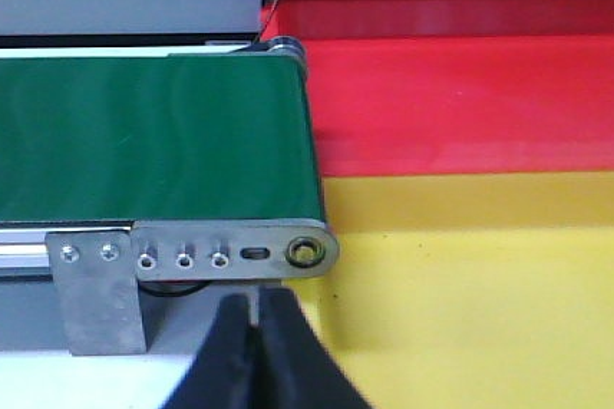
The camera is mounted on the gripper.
Operator: Measure the sideways offset of the red tray @ (461, 83) from the jaws. Measure in millimetres.
Robot: right 147
Operator: Is the yellow tray @ (521, 317) within a radius of 500 mm around the gripper fingertips? Answer yes or no.
Robot: yes
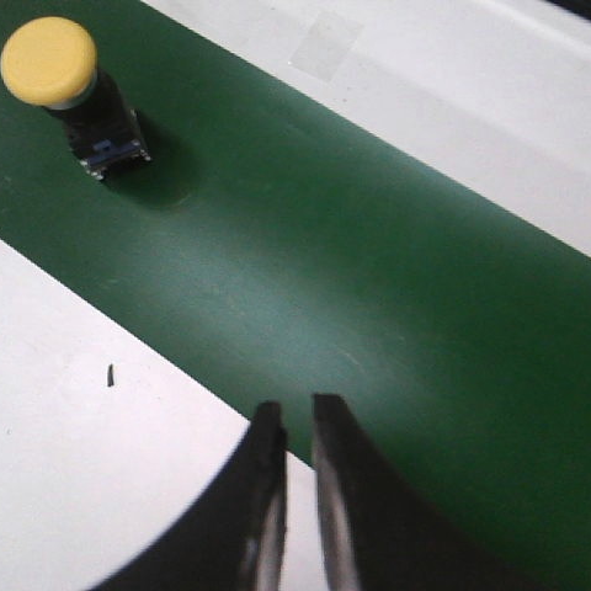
Operator: Measure the sideways offset of the yellow button @ (47, 60) from the jaws. Measure in millimetres.
Robot: left 96
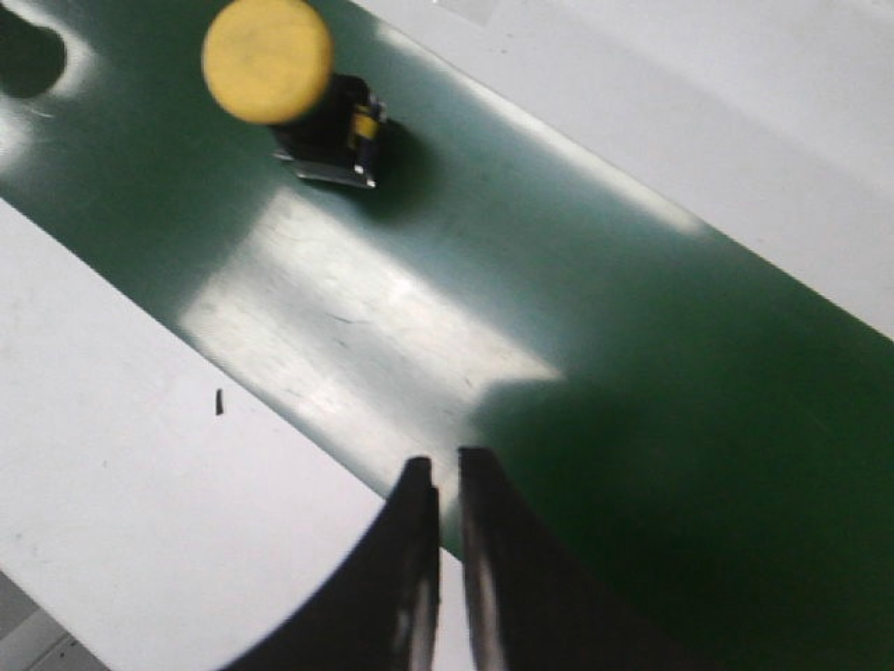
Operator: Measure the sideways offset of the yellow button @ (268, 48) from the jaws. Measure in millimetres.
Robot: left 45
